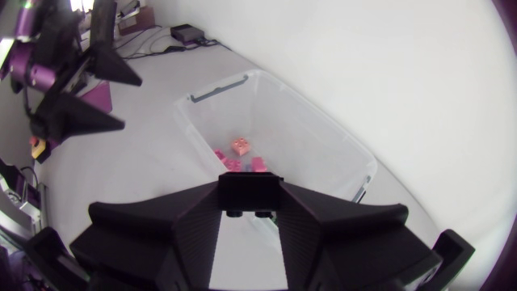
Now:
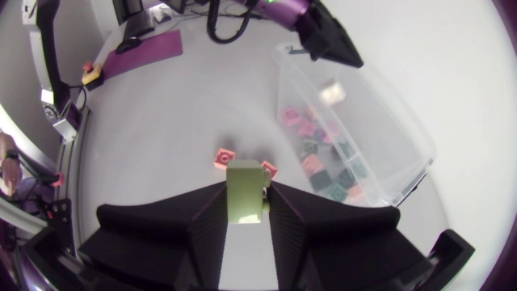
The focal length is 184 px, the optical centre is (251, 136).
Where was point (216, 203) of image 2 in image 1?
on the gripper
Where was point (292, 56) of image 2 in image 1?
[196, 105]
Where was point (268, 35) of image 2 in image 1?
[191, 69]
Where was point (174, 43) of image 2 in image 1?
[104, 99]
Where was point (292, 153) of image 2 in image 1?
hidden
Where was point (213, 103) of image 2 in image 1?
[144, 160]
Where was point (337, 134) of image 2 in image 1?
hidden
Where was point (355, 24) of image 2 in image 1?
[276, 35]
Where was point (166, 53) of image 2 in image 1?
hidden
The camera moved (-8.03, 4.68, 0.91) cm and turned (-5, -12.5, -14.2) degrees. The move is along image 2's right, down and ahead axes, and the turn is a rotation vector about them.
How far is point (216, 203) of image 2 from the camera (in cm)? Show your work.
In image 1: it moves with the camera, so can't triangulate
Depth ≈ 7.3 cm
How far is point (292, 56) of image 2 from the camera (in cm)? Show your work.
In image 1: (196, 105)
Lens distortion: too large to triangulate
Depth ≈ 29.8 cm
